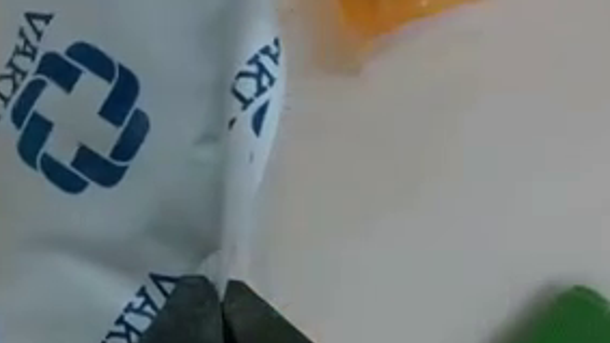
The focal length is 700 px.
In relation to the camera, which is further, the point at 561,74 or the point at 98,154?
the point at 561,74

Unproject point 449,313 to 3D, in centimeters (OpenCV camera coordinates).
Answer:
(5.2, 5.3, 27.5)

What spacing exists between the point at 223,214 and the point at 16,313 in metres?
0.041

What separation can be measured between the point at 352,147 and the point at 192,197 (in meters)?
0.163

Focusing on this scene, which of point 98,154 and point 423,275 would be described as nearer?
point 98,154

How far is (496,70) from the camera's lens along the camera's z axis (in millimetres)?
282

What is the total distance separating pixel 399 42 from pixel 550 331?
11.9 cm

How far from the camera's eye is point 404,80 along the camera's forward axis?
273mm

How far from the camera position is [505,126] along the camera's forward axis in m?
0.283

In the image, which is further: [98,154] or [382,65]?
[382,65]

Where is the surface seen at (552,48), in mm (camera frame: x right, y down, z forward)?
(91, -46, 288)

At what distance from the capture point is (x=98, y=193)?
0.111 metres

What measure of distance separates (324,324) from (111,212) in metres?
0.164

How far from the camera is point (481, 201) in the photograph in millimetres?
279

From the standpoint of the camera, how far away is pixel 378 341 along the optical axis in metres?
0.267

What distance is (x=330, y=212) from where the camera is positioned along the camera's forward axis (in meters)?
0.265

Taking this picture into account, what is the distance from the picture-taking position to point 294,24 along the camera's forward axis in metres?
0.262

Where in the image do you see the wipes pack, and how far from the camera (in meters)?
[108, 126], 0.110 meters
